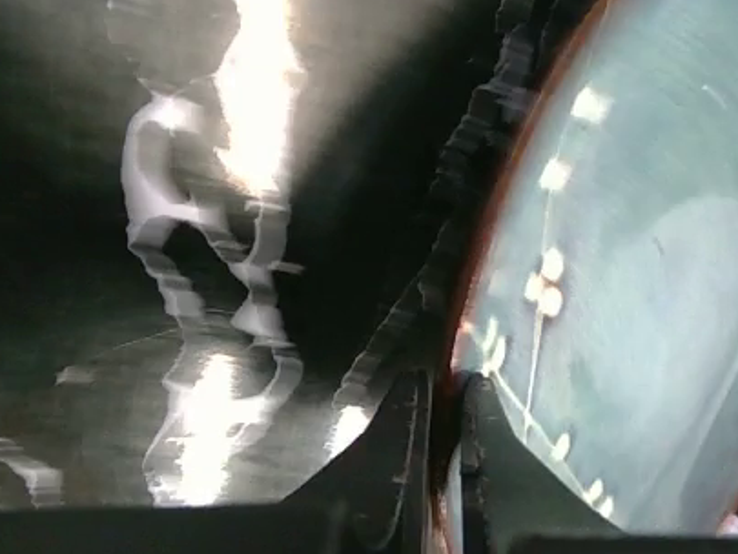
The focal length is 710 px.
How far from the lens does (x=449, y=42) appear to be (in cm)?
13.5

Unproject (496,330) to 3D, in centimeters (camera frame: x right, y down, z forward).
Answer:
(3.1, 1.3, 16.8)

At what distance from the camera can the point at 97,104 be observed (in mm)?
101

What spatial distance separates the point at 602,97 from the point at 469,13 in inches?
1.86

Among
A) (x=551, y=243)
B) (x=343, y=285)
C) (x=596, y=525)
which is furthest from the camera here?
(x=551, y=243)

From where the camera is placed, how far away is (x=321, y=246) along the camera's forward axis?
0.463 feet

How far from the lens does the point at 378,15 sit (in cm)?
12.2

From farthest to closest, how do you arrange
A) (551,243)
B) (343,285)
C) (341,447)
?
1. (551,243)
2. (343,285)
3. (341,447)

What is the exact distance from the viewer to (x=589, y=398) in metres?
0.208

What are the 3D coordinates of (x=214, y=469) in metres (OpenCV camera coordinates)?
(-0.032, 0.041, 0.154)

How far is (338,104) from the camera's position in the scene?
4.97 inches

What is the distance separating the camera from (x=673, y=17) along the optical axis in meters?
0.165

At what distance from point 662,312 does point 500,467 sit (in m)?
0.146

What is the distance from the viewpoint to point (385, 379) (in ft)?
0.585

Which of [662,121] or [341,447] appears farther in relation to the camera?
[662,121]

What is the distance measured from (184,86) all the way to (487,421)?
0.068 meters

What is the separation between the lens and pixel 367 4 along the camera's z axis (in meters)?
0.119

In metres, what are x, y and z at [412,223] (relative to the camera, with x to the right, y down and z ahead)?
(0.010, -0.012, 0.155)

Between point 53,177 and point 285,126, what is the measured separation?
3.6cm

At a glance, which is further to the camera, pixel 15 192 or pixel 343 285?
pixel 343 285

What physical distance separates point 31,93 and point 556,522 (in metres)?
0.083

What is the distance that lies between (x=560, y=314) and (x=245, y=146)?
0.101 meters

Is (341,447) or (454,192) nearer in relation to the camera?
(341,447)
